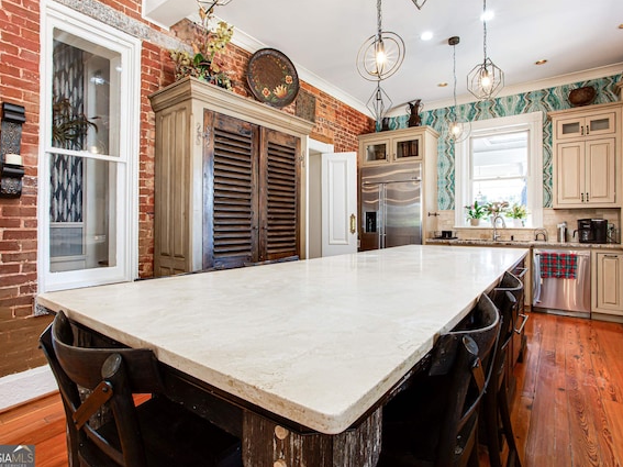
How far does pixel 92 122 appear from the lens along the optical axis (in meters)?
2.66

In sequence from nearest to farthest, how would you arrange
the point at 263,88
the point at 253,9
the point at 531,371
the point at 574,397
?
the point at 574,397 → the point at 531,371 → the point at 253,9 → the point at 263,88

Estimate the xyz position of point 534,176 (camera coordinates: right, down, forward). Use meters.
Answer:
(3.09, -0.79, 4.76)

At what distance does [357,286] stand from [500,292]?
53 cm

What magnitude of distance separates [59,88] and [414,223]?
14.0 feet

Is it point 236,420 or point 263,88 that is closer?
point 236,420

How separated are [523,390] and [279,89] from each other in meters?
3.62

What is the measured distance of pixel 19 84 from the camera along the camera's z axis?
2.16m

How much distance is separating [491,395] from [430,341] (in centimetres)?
70

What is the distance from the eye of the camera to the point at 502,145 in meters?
5.10

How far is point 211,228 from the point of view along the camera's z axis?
9.03ft

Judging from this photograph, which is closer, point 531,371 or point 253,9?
point 531,371

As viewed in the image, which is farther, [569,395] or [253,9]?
[253,9]

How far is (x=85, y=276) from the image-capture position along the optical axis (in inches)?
99.4

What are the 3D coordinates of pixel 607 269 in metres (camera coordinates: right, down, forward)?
(3.33, 0.41, 3.86)

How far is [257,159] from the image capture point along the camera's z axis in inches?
125

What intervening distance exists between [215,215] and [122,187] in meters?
0.74

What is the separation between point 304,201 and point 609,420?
2.85 metres

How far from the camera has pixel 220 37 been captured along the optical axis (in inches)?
114

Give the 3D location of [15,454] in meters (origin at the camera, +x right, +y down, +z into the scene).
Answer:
(-1.42, 1.06, 1.69)

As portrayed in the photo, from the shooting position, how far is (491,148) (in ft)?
17.0

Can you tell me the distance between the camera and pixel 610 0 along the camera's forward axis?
9.64ft

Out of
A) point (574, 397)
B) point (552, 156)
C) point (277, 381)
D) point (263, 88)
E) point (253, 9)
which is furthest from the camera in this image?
point (552, 156)
